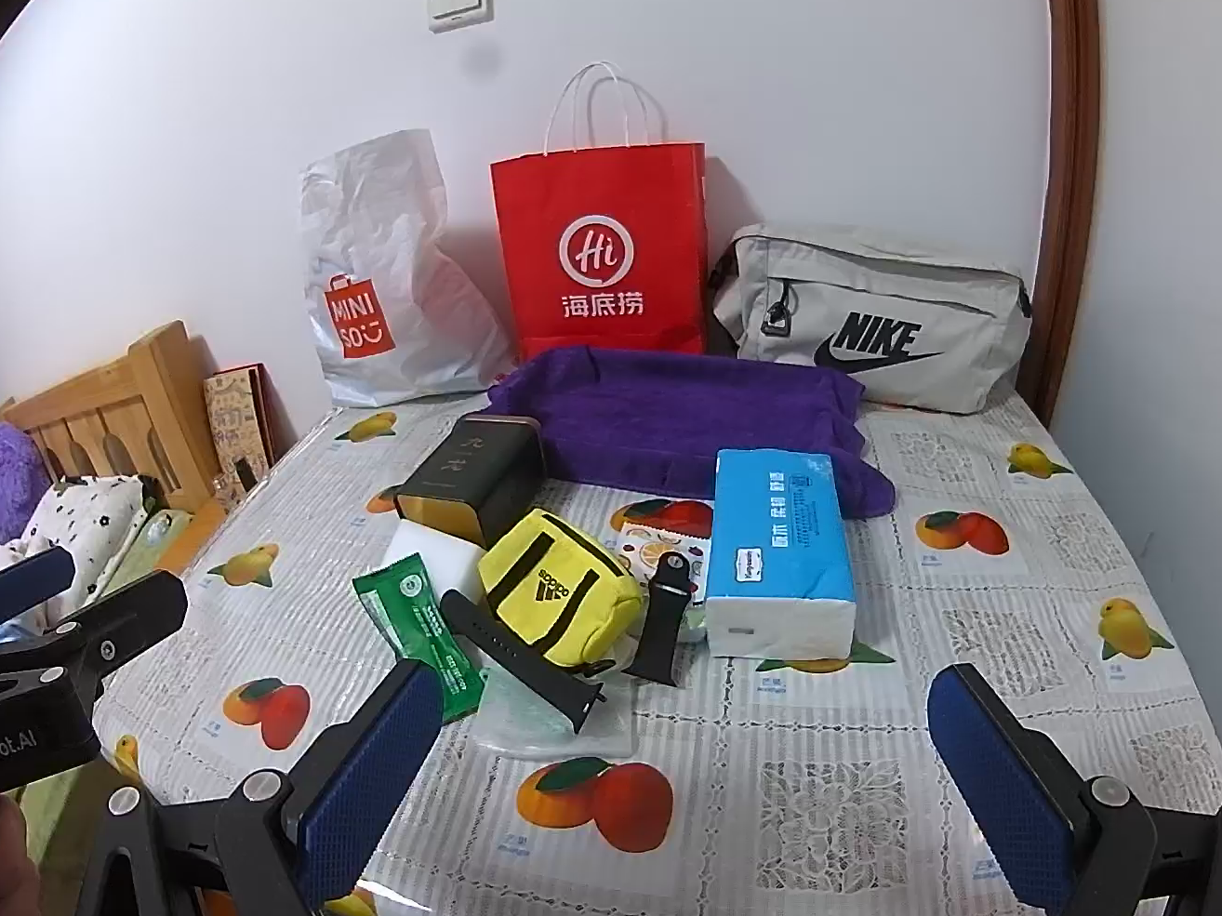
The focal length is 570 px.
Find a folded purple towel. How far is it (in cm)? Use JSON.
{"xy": [684, 427], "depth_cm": 57.1}
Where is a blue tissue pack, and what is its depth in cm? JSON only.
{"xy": [779, 548], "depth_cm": 34.2}
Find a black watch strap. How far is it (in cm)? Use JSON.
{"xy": [522, 659], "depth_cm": 31.5}
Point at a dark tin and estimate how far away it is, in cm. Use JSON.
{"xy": [471, 478], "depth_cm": 40.6}
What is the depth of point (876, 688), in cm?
32.0
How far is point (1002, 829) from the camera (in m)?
0.07
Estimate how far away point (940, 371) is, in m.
0.58
